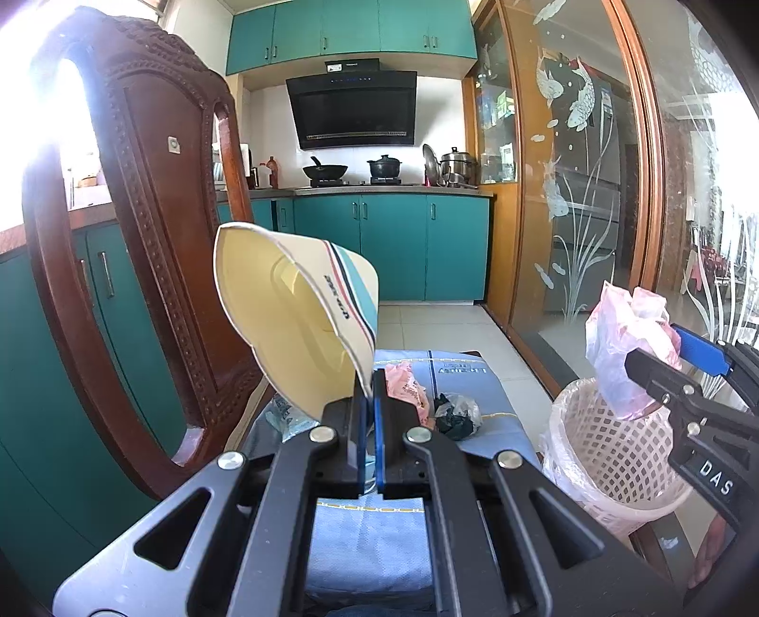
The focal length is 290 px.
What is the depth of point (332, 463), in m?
0.067
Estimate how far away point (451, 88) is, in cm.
188.0
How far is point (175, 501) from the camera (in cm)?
4.3
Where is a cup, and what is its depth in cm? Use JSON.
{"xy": [294, 313], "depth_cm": 12.1}
